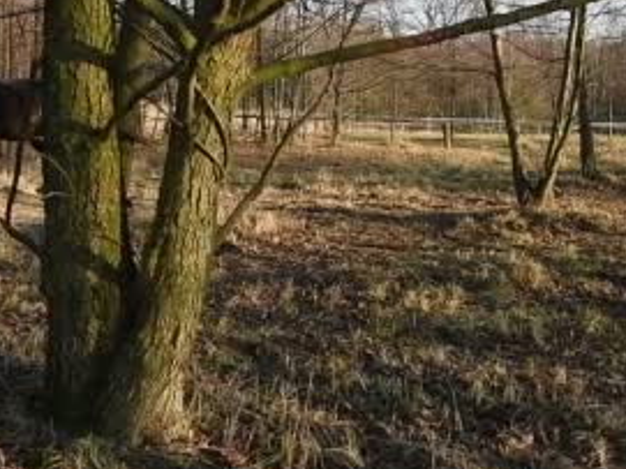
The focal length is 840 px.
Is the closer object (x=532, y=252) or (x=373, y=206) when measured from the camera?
(x=532, y=252)

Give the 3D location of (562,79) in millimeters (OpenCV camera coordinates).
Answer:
(3821, -2379, 13023)

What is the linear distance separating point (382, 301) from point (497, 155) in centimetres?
2180

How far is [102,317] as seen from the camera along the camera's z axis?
149 inches

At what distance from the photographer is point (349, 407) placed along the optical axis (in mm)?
4433

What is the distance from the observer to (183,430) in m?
3.85

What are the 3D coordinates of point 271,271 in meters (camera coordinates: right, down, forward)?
(-0.41, 0.36, 8.15)

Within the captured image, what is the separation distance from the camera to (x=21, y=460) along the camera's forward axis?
11.5 feet

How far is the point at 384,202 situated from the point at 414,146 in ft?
57.7

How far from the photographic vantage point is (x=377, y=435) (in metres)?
4.11

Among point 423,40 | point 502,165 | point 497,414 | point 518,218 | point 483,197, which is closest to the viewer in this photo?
point 423,40

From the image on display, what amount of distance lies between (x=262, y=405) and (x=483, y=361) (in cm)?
175

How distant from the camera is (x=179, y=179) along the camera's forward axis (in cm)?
364

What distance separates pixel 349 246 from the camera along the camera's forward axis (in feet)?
31.8

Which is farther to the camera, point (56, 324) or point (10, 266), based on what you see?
point (10, 266)

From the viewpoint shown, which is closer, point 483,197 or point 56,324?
point 56,324

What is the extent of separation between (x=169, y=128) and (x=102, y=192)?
423mm

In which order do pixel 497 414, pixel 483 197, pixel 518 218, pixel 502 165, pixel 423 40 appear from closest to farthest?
pixel 423 40, pixel 497 414, pixel 518 218, pixel 483 197, pixel 502 165

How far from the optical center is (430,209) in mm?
12924

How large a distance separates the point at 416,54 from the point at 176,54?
8.25 m

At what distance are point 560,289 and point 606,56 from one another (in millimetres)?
28450

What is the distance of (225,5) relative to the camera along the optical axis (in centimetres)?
301

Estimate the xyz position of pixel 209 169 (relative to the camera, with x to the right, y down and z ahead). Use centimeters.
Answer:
(-46, -29, 367)
